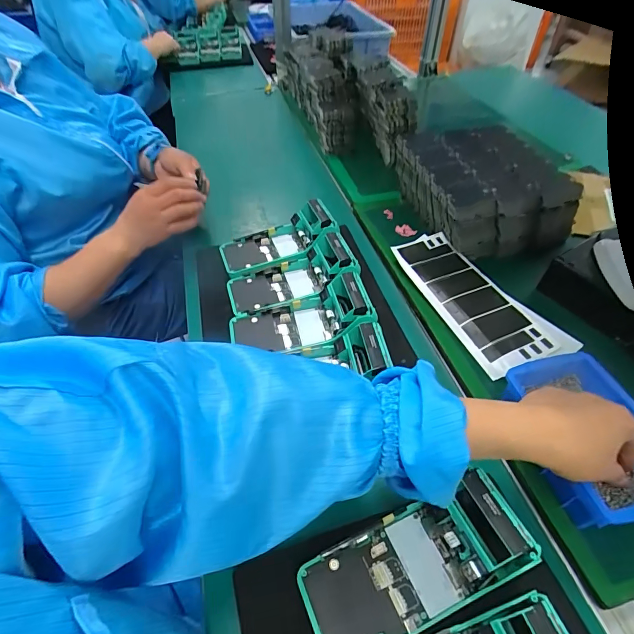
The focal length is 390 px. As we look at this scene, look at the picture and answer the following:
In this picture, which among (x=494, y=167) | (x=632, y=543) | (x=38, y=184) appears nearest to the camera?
(x=632, y=543)

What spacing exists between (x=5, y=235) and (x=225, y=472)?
51.5cm

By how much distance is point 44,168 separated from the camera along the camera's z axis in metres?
0.56

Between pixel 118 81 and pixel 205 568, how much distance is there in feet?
4.70

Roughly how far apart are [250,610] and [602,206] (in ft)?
2.72

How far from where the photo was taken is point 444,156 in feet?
2.03

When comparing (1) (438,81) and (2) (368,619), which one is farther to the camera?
(1) (438,81)

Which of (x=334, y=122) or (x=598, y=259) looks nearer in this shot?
(x=598, y=259)

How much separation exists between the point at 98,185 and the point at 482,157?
62.7cm

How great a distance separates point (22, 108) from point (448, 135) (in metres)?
0.66

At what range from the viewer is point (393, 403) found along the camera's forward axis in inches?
11.04

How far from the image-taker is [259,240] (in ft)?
1.97

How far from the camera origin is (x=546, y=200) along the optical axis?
55.5 cm

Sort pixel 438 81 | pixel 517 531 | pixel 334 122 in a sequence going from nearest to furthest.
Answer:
pixel 517 531
pixel 334 122
pixel 438 81

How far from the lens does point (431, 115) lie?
4.064 ft

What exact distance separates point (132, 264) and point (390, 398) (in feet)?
2.12

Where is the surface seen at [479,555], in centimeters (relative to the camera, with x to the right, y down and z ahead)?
(12.3, 18.0, 29.3)

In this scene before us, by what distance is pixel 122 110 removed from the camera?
0.77m

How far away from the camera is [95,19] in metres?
1.13

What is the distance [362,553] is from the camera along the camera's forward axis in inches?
12.56

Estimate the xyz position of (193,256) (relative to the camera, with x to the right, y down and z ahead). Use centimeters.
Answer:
(-19.5, -9.4, 61.1)

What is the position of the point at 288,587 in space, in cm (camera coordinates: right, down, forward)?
(-2.3, 21.4, 30.7)

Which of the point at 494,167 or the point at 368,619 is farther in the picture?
the point at 494,167
